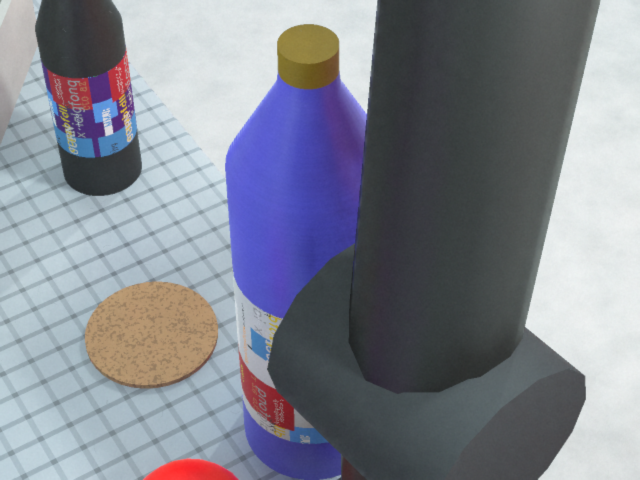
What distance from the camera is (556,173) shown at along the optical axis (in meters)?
0.527

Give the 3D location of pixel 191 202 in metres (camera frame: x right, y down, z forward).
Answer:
(-0.096, -0.028, 1.007)

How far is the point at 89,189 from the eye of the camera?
3.304 ft

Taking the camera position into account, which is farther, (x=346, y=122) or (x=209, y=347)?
(x=209, y=347)

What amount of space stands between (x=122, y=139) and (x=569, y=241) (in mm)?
1082

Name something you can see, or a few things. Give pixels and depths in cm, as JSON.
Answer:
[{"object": "coaster", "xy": [151, 335], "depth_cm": 91.5}]

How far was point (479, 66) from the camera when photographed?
46.3cm

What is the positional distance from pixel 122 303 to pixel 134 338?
3.3 cm

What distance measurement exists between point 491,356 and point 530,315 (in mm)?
1283

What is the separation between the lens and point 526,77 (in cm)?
46.8

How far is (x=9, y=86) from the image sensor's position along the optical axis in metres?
1.062

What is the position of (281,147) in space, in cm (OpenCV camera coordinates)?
(-1.9, -4.5, 66.1)

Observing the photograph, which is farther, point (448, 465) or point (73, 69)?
point (73, 69)

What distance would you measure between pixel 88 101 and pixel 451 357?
455mm

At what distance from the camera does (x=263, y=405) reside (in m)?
0.801

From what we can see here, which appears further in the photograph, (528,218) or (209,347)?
(209,347)

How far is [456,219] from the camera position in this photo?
1.688ft

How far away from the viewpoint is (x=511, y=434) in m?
0.600
